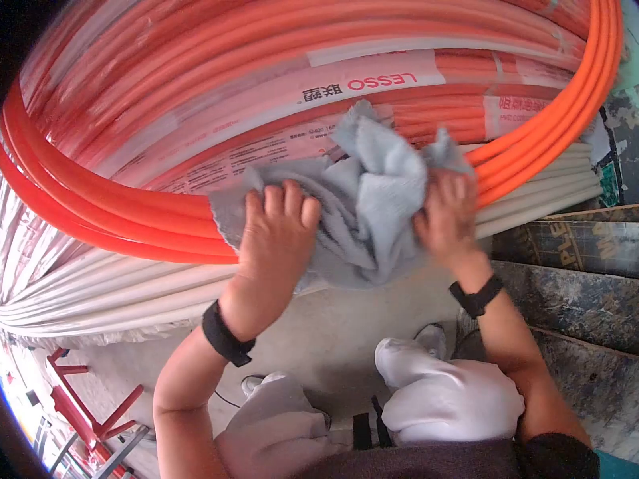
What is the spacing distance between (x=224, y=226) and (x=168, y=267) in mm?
159

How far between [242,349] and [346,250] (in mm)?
157

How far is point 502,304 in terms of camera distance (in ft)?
0.814

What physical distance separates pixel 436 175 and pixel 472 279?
0.147 m

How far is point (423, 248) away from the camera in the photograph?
0.988 ft

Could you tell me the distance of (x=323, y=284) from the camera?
1.099ft

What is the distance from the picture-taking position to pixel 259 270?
0.729 ft

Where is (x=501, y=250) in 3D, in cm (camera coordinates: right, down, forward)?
(41.5, 2.3, 45.5)

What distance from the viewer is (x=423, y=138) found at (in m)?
0.310

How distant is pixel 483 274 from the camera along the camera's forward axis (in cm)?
27.3

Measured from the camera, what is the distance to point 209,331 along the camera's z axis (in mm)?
204

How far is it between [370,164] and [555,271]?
372 mm

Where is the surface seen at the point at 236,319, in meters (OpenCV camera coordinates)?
(-0.077, 0.071, 0.207)

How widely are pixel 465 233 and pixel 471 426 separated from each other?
230 millimetres

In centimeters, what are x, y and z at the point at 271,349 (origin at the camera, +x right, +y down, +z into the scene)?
(-11.4, 24.9, 51.7)

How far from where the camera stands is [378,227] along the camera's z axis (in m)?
0.265

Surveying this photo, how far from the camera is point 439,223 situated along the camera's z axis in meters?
0.269

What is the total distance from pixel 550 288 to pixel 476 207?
0.233 m
